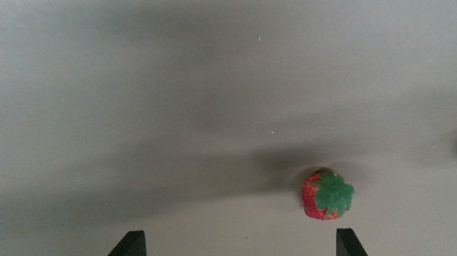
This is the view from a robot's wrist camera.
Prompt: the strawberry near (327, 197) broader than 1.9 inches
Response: no

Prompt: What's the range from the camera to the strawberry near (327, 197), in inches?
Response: about 7.7 inches

